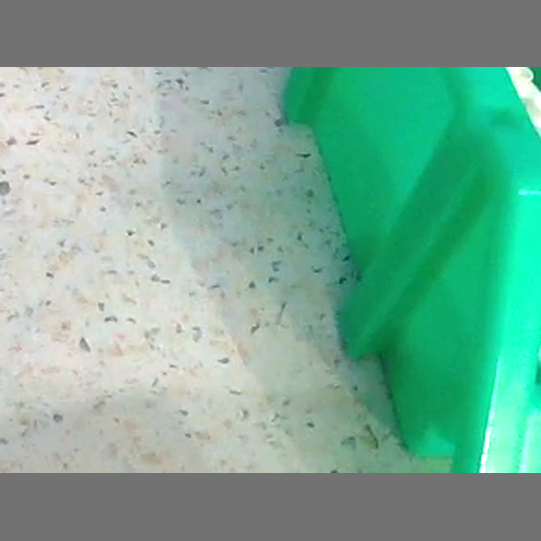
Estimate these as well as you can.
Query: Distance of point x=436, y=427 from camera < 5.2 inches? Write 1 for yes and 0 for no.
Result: 0
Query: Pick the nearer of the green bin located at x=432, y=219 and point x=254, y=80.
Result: the green bin located at x=432, y=219
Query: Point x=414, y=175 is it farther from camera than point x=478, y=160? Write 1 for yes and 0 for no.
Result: 1
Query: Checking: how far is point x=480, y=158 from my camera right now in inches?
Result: approx. 5.3 inches
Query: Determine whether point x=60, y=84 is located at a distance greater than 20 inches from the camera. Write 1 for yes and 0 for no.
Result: 0
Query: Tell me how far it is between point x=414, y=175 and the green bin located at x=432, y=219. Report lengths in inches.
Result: approx. 1.0 inches
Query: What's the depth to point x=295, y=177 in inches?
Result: approx. 9.2 inches
